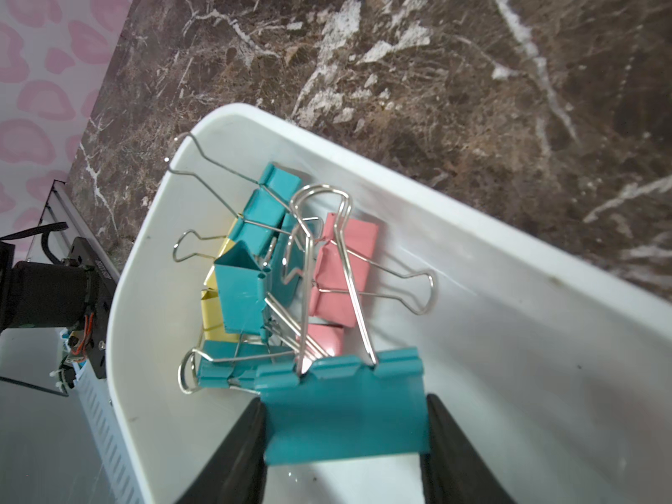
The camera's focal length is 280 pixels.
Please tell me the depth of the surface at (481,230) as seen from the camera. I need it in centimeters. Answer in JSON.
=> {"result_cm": 7.2}
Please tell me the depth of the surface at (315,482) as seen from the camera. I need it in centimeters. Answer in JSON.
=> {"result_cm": 15.1}
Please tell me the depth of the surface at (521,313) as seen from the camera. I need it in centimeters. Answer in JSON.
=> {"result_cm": 11.6}
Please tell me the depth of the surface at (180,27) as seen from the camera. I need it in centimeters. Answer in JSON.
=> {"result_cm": 34.5}
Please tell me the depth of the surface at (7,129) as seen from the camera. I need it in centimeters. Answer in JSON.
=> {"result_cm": 44.8}
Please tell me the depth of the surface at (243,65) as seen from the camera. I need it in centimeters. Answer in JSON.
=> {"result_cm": 26.0}
